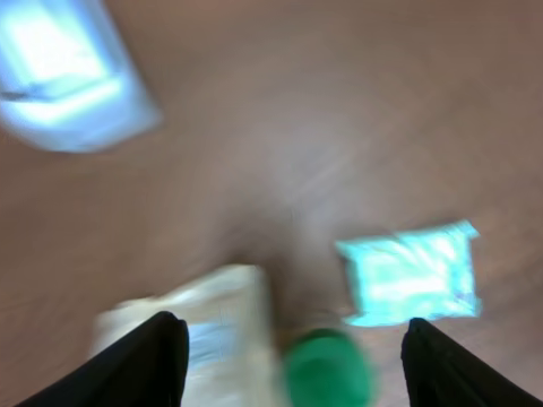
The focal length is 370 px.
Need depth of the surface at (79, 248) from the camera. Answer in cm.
35.4 centimetres
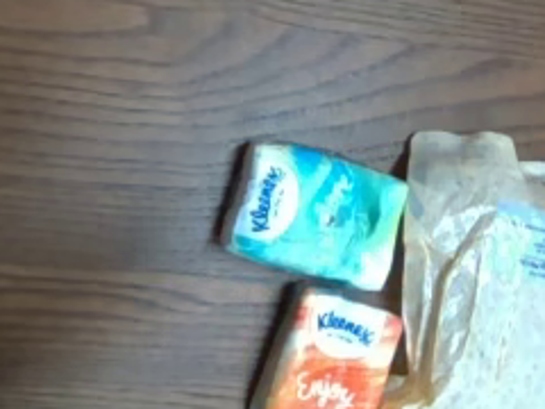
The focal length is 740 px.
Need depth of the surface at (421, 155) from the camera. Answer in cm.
35.9 centimetres
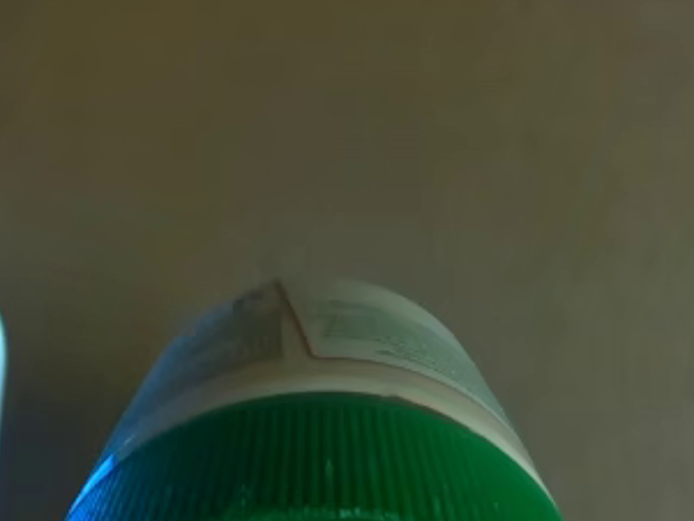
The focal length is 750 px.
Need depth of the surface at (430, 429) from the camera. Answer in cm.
8.3 centimetres
